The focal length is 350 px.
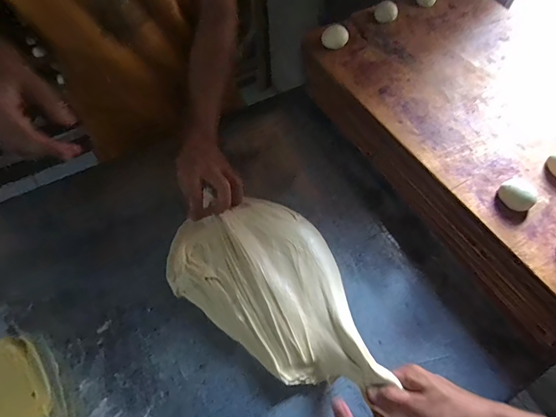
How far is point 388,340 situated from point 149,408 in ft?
1.06

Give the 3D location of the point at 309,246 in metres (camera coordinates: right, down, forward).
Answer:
(0.047, 0.057, 0.517)

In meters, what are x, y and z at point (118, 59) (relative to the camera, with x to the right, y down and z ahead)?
(-0.265, -0.250, 0.612)

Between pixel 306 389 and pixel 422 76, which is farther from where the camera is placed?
pixel 422 76

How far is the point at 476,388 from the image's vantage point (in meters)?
0.44

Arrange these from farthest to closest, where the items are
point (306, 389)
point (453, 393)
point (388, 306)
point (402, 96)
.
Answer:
point (402, 96) > point (388, 306) > point (306, 389) > point (453, 393)

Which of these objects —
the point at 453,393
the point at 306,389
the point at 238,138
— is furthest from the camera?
the point at 238,138

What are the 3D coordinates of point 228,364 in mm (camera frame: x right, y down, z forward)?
(-64, 207, 473)

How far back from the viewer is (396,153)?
552 millimetres

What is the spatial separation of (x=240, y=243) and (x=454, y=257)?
334 millimetres

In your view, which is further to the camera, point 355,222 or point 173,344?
point 355,222

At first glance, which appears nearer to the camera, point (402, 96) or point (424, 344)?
point (424, 344)

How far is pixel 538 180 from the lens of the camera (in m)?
0.49

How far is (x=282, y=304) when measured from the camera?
0.47 meters

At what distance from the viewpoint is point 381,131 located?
0.56 meters

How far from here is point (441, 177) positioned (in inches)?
19.50

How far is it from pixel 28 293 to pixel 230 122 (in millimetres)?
409

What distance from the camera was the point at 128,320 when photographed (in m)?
0.51

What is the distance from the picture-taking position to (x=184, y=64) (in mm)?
654

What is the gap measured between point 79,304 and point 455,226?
55.5 centimetres

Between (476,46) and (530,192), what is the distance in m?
0.35

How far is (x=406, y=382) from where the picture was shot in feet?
1.24

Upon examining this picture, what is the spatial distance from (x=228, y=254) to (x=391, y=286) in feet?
0.81
